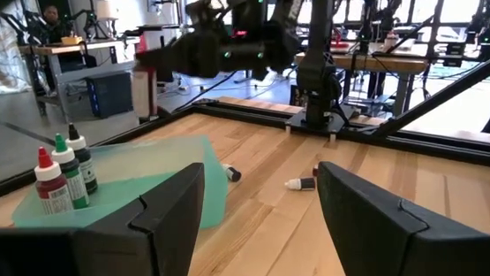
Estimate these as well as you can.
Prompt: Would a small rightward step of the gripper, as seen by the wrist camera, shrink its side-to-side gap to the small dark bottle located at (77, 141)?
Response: no

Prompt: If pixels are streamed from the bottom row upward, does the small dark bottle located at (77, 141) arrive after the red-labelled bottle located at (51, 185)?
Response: yes

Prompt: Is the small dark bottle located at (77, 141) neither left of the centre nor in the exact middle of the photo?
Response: no

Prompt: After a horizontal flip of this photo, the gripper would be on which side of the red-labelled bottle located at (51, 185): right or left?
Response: left

